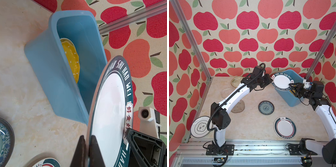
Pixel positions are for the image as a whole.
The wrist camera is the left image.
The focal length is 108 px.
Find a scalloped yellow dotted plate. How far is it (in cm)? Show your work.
Pixel: (71, 59)
Endpoints: (66, 38), (79, 75)
Apparent size = √((79 − 66)² + (75 − 38)²) = 39 px
Actual size ≈ 16.2 cm
Distance from the camera = focal length × actual size / apparent size = 108 × 16.2 / 39 = 44.9 cm
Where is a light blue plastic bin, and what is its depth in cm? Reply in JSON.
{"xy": [52, 71], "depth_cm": 31.1}
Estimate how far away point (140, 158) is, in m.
0.182
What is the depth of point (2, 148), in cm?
28.4
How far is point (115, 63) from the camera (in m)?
0.148
